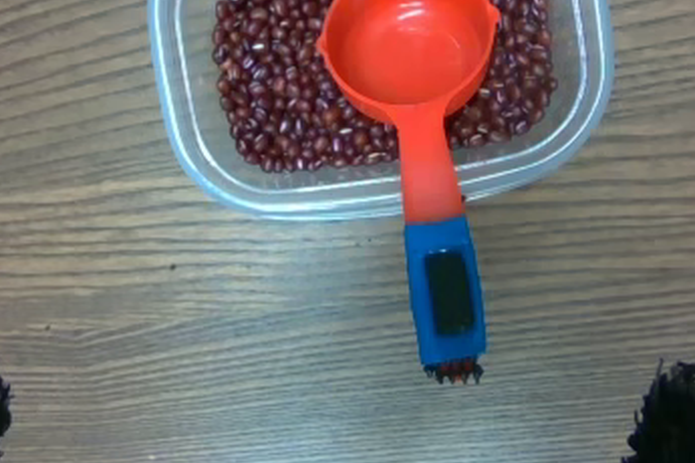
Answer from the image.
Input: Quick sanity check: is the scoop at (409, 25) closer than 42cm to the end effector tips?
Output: Yep
